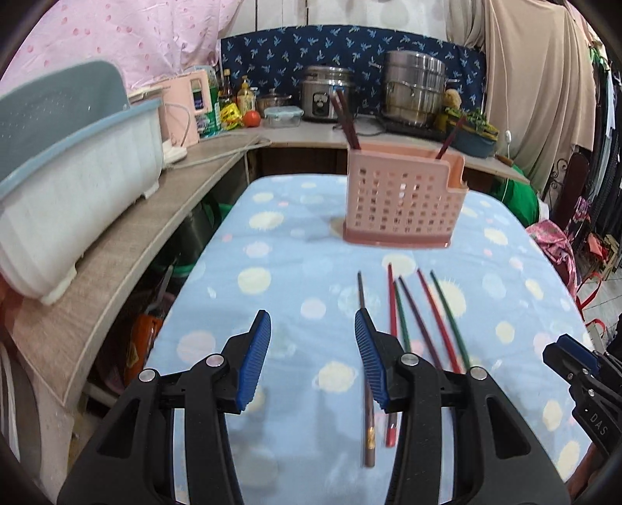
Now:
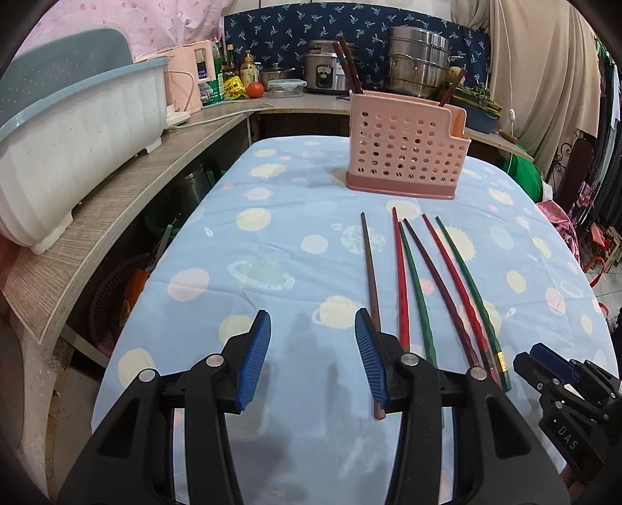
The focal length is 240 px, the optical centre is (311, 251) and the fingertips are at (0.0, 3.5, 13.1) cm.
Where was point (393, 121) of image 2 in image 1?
[391, 177]
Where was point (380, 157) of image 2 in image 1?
[377, 212]
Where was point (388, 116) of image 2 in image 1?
[386, 172]
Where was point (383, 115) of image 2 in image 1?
[380, 172]
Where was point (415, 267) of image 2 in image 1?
[407, 328]
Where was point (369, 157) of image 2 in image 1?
[366, 212]
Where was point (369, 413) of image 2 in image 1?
[361, 462]
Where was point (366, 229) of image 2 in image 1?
[362, 290]
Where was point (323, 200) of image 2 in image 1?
[320, 258]
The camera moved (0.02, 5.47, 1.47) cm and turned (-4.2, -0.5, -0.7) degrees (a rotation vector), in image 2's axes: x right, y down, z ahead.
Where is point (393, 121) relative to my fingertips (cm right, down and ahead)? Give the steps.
Same point in image 1: (391, 177)
Lens distortion: too large to triangulate
Depth ≈ 26.6 cm
Right of the camera ≈ 10.7 cm
Down from the camera ≈ -17.1 cm
From the fingertips = (right, down, depth) - fingertips = (10.7, -17.1, 26.6) - (0.0, 3.5, 13.1) = (10.7, -20.6, 13.5) cm
Would closing now pinch that exact spot? no
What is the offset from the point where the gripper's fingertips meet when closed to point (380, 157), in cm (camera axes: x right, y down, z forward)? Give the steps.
Same point in image 1: (377, 212)
Lens distortion: too large to triangulate
Depth ≈ 30.9 cm
Right of the camera ≈ 9.7 cm
Down from the camera ≈ -13.2 cm
From the fingertips = (right, down, depth) - fingertips = (9.7, -13.2, 30.9) - (0.0, 3.5, 13.1) = (9.7, -16.7, 17.8) cm
Would closing now pinch that exact spot? no
